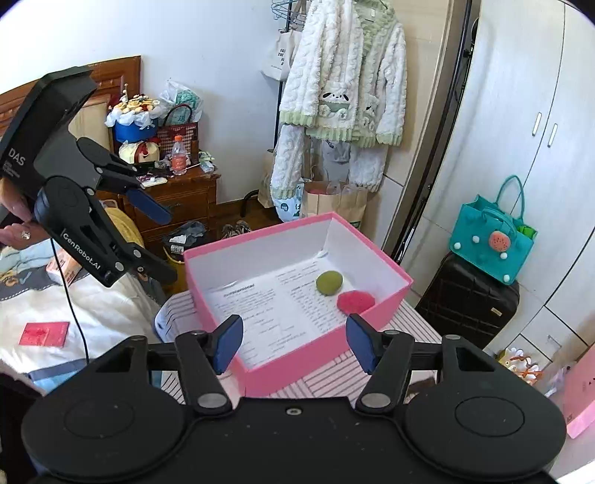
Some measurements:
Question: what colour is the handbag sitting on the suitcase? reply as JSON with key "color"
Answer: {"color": "teal"}

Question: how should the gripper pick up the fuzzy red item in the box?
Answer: Come in from above through the open top and close gently, since it looks soft and will squash.

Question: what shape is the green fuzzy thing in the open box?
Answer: It's round, like a small ball.

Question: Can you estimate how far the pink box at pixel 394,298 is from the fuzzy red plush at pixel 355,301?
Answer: The distance from the fuzzy red plush at pixel 355,301 to the pink box at pixel 394,298 is 83mm.

